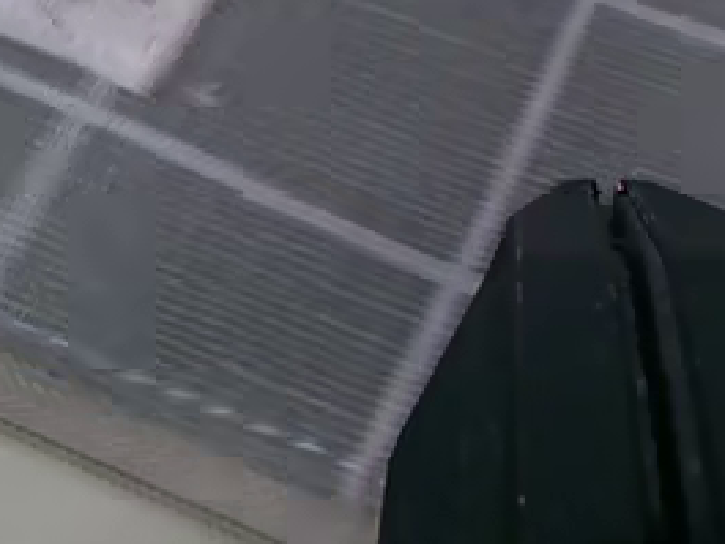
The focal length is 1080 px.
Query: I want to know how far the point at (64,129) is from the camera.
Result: 11.4 cm
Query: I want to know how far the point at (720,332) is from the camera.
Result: 6.7 cm
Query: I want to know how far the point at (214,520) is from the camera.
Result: 10.7 cm
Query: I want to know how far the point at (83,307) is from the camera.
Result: 10.4 cm
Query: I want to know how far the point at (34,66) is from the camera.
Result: 11.8 cm
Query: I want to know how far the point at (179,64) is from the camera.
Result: 11.6 cm
